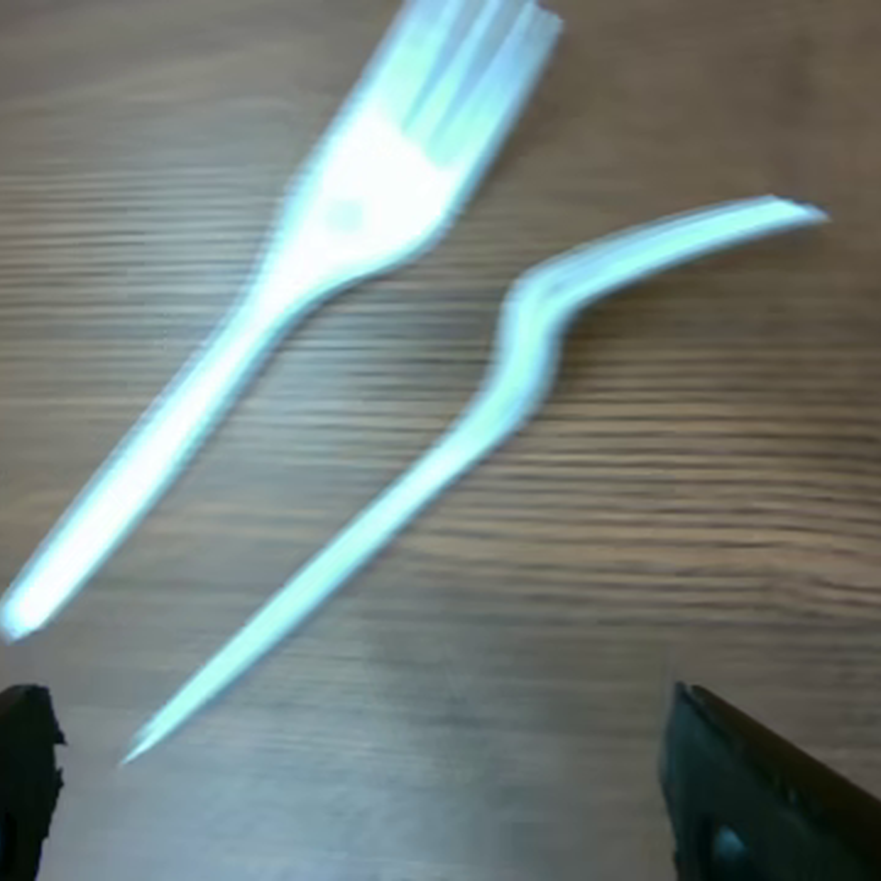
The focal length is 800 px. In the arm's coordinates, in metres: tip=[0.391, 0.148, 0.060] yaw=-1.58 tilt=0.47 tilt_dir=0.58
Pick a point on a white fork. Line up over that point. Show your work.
White fork: pixel (414, 138)
Going straight down, the gripper lands at: (453, 587)
Error right in the image ≈ -0.009 m
Error up in the image ≈ 0.089 m
Image right, in the arm's axes = (cos(yaw), sin(yaw)) = (cos(-1.58), sin(-1.58)) = (-0.009, -1.000)
Image up, in the arm's axes = (-sin(yaw), cos(yaw)) = (1.000, -0.009)
Move = error right × image right + error up × image up = -0.009 × (-0.009, -1.000) + 0.089 × (1.000, -0.009) = (0.089, 0.008) m
New position = tip + move = (0.391, 0.148) + (0.089, 0.008) = (0.480, 0.156) m
Length of the move = √(0.089² + 0.008²) = 0.089 m
Lined up before moving (within 0.02 m)? 0.089 ≥ 0.02, so no
